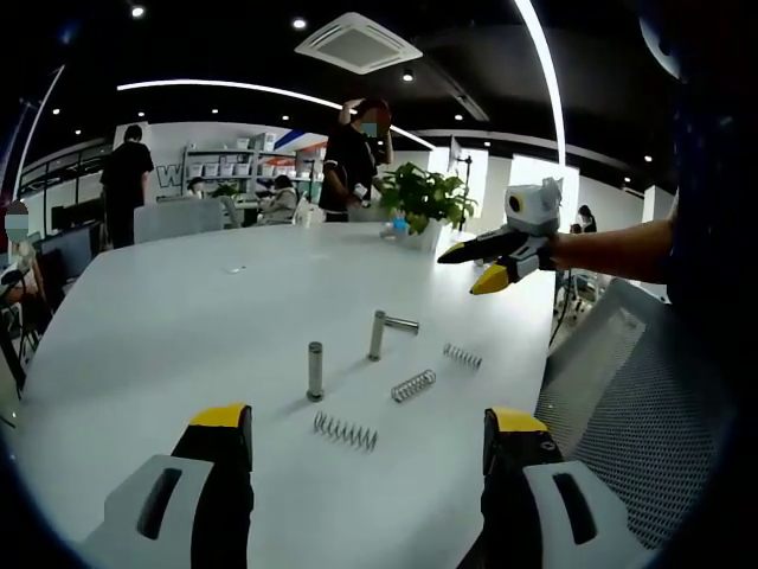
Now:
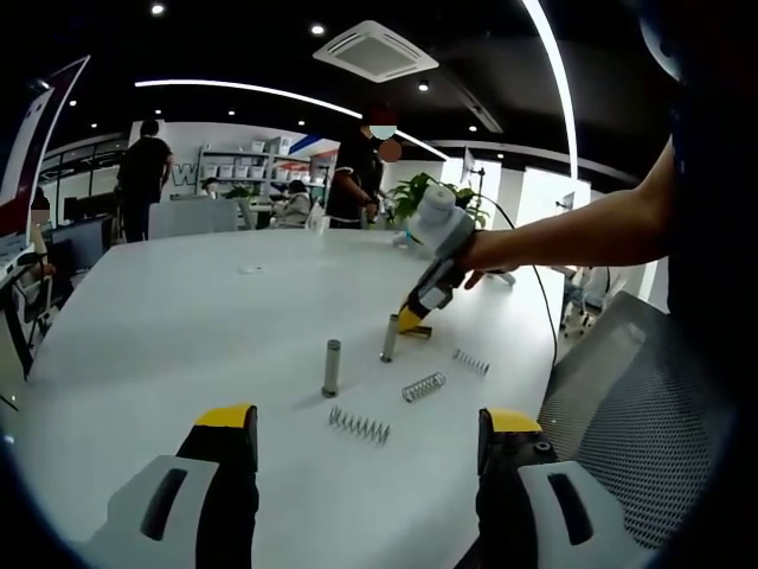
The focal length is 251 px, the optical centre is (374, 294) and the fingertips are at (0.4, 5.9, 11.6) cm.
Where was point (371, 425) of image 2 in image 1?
[358, 431]
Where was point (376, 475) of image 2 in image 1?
[365, 483]
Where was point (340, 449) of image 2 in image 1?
[329, 456]
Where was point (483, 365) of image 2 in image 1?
[476, 359]
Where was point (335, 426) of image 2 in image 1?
[320, 433]
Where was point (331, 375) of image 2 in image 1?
[315, 378]
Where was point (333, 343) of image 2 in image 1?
[314, 345]
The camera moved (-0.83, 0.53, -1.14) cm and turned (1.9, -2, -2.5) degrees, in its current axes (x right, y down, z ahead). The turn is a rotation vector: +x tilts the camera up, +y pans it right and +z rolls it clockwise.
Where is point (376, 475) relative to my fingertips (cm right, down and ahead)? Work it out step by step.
In image 1: (365, 483)
Lens distortion: too large to triangulate
Estimated depth: about 15.1 cm
Right of the camera: about 0.2 cm
Down from the camera: about 13.4 cm
Offset = (right, down, depth) - fingertips = (0.2, 13.4, 15.1) - (0.4, 5.9, 11.6) = (-0.2, 7.5, 3.5) cm
Between the fingers? no
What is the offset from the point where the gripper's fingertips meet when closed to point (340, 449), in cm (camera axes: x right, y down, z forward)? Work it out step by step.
In image 1: (329, 456)
Lens distortion: too large to triangulate
Estimated depth: about 16.9 cm
Right of the camera: about -2.6 cm
Down from the camera: about 12.2 cm
Offset = (right, down, depth) - fingertips = (-2.6, 12.2, 16.9) - (0.4, 5.9, 11.6) = (-3.0, 6.3, 5.3) cm
Between the fingers? no
